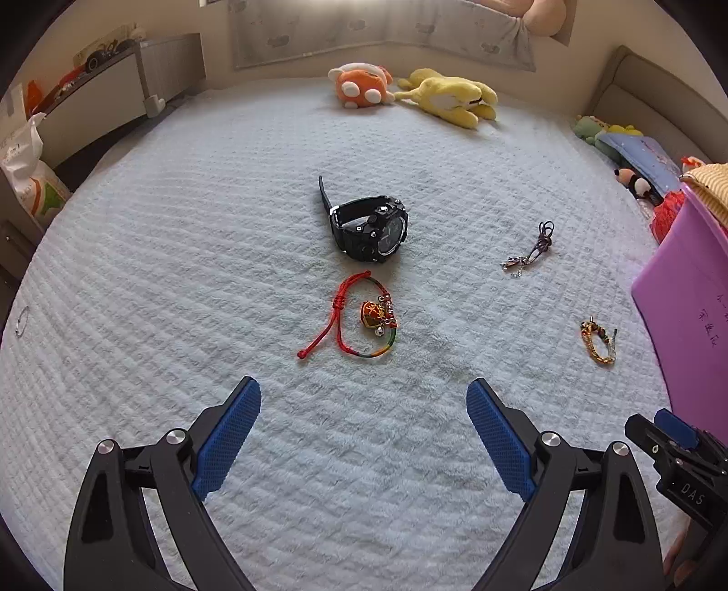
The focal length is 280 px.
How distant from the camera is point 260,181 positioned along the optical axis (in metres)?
0.31

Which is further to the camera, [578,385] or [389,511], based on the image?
[578,385]

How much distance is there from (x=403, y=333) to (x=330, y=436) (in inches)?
3.68

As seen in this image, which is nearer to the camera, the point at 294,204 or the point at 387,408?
the point at 387,408

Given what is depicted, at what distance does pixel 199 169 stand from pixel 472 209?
0.39 metres

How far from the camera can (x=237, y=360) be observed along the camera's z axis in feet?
0.62

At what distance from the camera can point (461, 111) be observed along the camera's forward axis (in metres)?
0.47

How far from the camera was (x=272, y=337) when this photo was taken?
0.665ft

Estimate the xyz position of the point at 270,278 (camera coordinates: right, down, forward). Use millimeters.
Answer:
(-82, -22, 232)

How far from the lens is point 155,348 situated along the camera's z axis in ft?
0.61

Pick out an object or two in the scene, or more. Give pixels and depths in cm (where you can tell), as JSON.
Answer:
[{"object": "metal pendant", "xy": [530, 250], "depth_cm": 27.9}, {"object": "purple bin", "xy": [683, 318]}, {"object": "charm", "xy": [362, 316], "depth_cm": 20.9}, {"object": "thin ring", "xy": [21, 321]}, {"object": "yellow beaded bracelet", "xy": [599, 341]}, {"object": "black watch", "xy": [370, 225], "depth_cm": 22.5}]

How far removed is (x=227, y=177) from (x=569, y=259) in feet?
1.51

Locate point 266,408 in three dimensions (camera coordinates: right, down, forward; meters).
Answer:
(-0.067, 0.071, 0.173)

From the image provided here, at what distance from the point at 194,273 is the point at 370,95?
1.622ft

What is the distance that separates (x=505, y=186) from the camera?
356 millimetres

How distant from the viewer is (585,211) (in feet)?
1.19

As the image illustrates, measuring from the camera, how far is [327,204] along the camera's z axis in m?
0.28

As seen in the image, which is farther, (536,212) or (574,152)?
(574,152)
